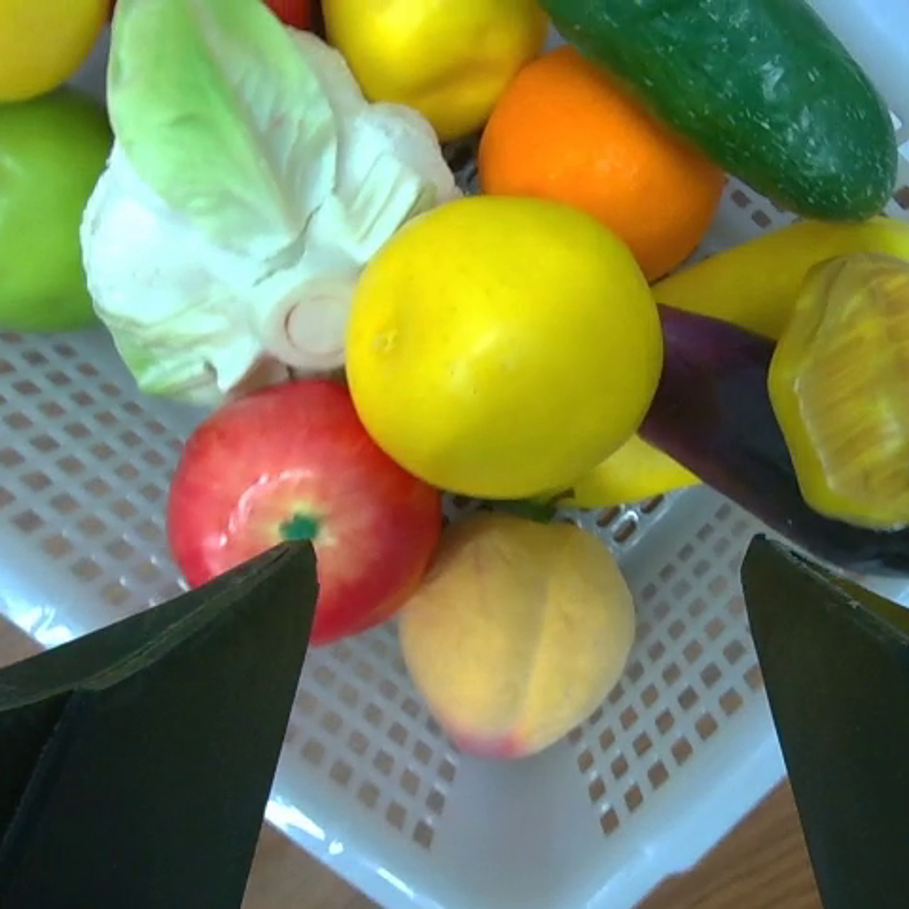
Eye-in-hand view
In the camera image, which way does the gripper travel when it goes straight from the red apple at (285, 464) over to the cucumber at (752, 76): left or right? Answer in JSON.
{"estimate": "right"}
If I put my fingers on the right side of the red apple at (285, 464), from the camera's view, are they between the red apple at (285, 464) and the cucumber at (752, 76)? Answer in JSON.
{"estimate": "yes"}
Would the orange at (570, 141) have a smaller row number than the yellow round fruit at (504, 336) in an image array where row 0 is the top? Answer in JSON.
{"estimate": "yes"}
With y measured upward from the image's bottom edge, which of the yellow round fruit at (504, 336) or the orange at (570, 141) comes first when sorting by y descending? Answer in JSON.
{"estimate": "the orange"}
